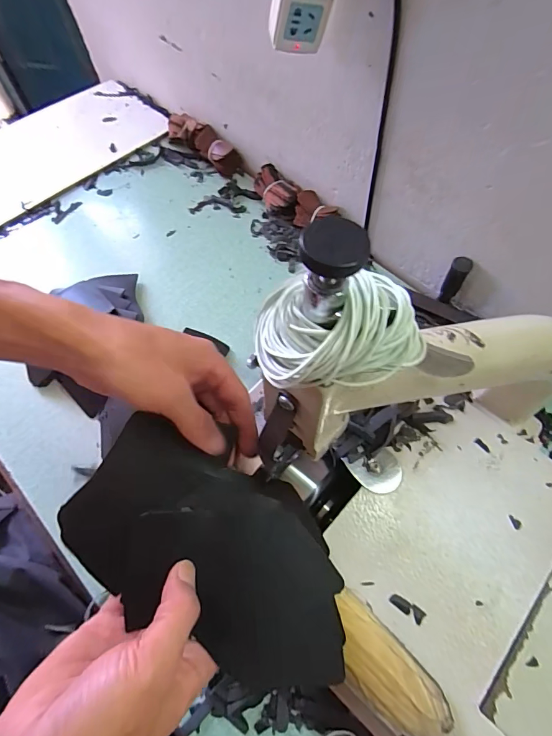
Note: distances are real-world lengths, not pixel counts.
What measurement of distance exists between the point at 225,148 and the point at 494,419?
62.0 centimetres

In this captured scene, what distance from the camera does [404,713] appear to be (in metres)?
0.25

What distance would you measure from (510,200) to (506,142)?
5.6 centimetres

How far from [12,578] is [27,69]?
247.3cm

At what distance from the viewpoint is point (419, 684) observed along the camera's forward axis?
0.827 feet

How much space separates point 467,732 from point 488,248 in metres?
0.45

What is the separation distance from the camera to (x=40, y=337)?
0.25 m

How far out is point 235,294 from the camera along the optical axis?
59.6 centimetres

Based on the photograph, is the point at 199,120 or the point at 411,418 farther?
the point at 199,120

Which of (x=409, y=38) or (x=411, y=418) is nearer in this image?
(x=411, y=418)

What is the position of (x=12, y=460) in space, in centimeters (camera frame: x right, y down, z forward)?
(-30.5, 10.7, 47.4)

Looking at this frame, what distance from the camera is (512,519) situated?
0.990ft

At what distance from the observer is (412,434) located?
0.33 metres

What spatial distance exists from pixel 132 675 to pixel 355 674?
0.478 ft

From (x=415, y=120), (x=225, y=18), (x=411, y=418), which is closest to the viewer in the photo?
(x=411, y=418)

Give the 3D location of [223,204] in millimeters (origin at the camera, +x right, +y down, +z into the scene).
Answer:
(-88, -272, 682)

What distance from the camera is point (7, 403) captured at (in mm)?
511

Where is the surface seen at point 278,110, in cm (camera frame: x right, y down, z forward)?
(0.4, -37.9, 60.3)

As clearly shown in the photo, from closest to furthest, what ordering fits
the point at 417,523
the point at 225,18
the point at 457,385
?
the point at 457,385 → the point at 417,523 → the point at 225,18

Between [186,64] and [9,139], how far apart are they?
0.38 metres

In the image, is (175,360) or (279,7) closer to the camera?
(175,360)

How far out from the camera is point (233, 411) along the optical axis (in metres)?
0.31

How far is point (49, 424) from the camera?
1.620 feet
